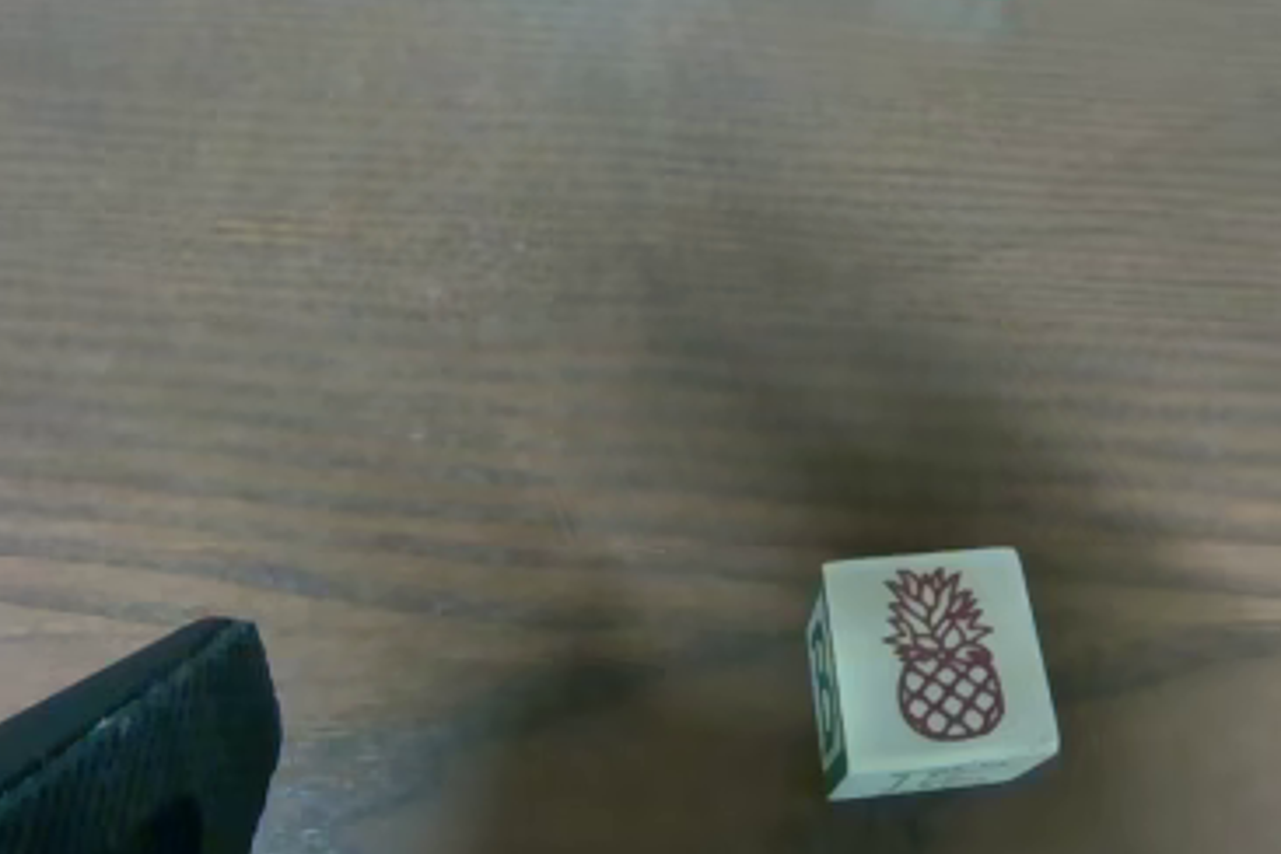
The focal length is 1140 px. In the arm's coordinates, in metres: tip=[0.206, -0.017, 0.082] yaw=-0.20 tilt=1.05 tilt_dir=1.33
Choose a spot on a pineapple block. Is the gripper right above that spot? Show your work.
Pineapple block: pixel (936, 715)
Spot straight below the gripper: (726, 843)
Error right in the picture ≈ 0.027 m
Error up in the picture ≈ 0.013 m
Picture right, in the arm's axes = (cos(yaw), sin(yaw)) = (cos(-0.20), sin(-0.20)) = (0.980, -0.199)
Picture up, in the arm's axes = (-sin(yaw), cos(yaw)) = (0.199, 0.980)
Move = error right · picture right + error up · picture up = 0.027 · (0.980, -0.199) + 0.013 · (0.199, 0.980) = (0.029, 0.007) m
Goal = tip + move = (0.206, -0.017) + (0.029, 0.007) = (0.235, -0.010) m
Length of the move = √(0.029² + 0.007²) = 0.030 m
Lined up (within 0.02 m)? 0.030 ≥ 0.02, so no
